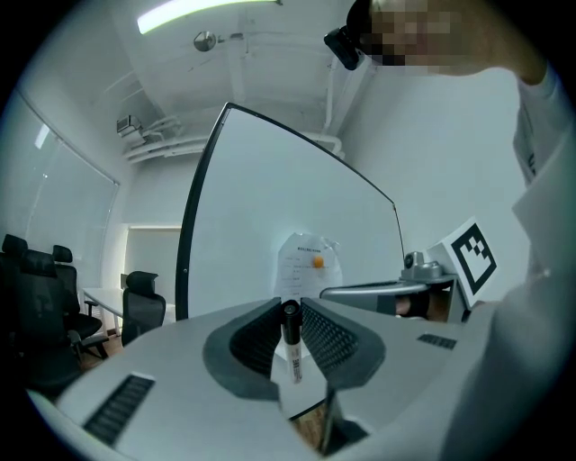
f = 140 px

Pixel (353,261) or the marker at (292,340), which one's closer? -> the marker at (292,340)
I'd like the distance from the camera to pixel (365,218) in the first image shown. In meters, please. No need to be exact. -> 0.53 m
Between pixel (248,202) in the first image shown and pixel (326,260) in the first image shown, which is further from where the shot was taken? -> pixel (326,260) in the first image shown
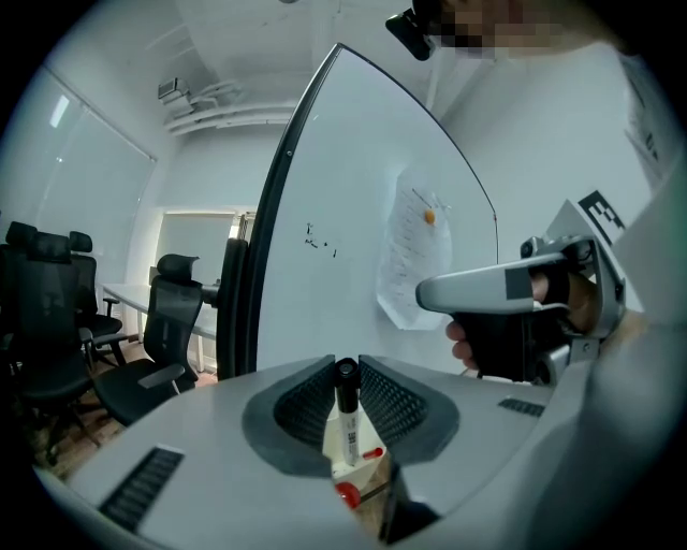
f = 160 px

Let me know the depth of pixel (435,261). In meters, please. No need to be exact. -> 0.31 m
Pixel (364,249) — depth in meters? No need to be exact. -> 0.22 m
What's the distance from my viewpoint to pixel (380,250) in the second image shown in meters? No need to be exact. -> 0.23 m
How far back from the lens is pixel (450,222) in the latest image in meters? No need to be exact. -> 0.36 m
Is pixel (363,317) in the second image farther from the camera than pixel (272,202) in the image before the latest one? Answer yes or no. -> no
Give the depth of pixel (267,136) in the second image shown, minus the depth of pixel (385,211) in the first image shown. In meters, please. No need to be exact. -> 0.75 m
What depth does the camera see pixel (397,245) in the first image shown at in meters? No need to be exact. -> 0.73 m
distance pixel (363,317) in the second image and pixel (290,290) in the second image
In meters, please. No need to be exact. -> 0.11 m
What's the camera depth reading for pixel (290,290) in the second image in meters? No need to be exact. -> 0.17 m
